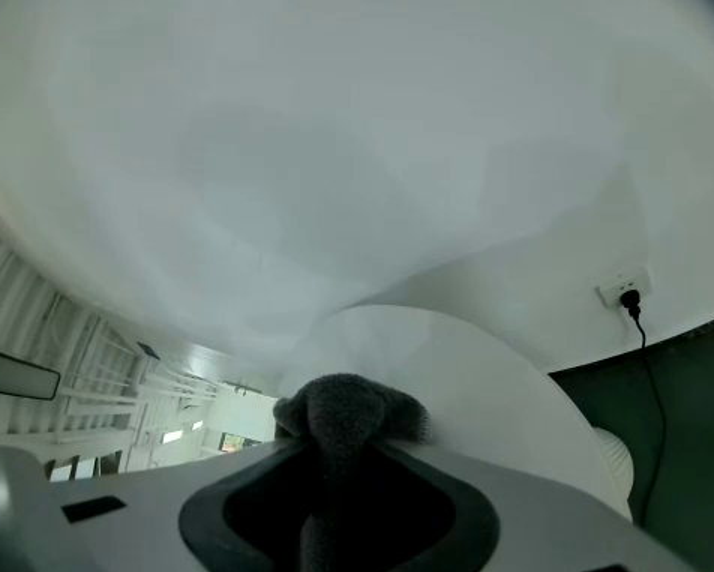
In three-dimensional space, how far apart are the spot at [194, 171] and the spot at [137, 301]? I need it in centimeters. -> It's about 78.1 centimeters.
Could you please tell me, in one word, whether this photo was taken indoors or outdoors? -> Indoors
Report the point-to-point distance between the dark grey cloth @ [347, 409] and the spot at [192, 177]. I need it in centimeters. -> I get 33.6 centimeters.
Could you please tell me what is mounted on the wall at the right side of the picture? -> It is a white electrical outlet with a black plug in it.
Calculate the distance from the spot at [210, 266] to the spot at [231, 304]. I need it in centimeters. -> Around 16.4 centimeters, point to point.
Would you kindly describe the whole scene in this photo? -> This wide-angle view shows a gripper holding a fuzzy dark grey item near a rounded white surface, with a large white wall filling the upper part of the picture. On the right, a black cord is plugged into a wall outlet above a dark green floor. On the left, a bright room with a white ribbed ceiling and windows stretches into the background.
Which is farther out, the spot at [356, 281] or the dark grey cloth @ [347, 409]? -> The spot at [356, 281] is the farther one.
